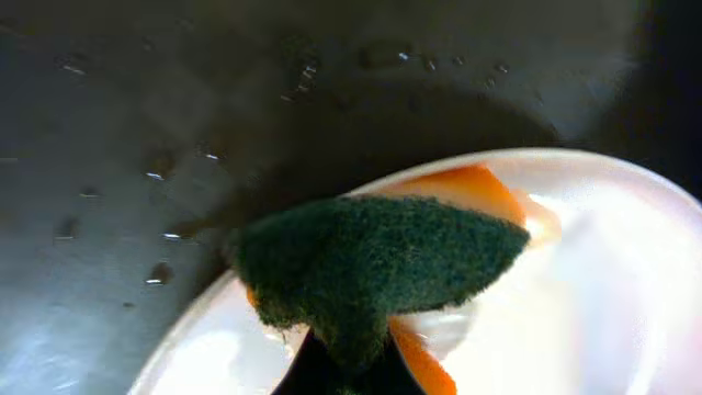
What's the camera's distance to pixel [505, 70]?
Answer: Estimated at 3.5 in.
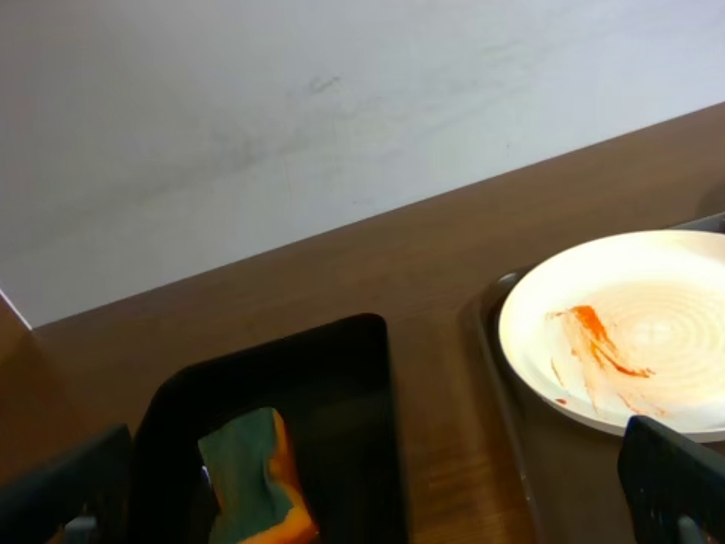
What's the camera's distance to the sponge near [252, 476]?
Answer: Estimated at 11.6 in.
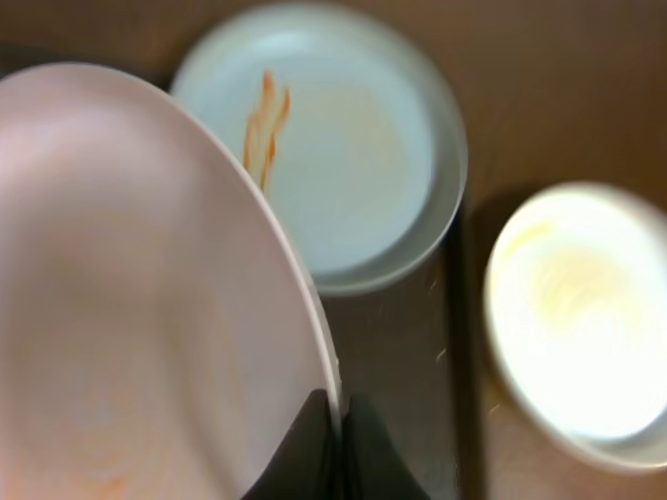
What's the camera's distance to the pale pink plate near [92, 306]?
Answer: Estimated at 5.2 in.
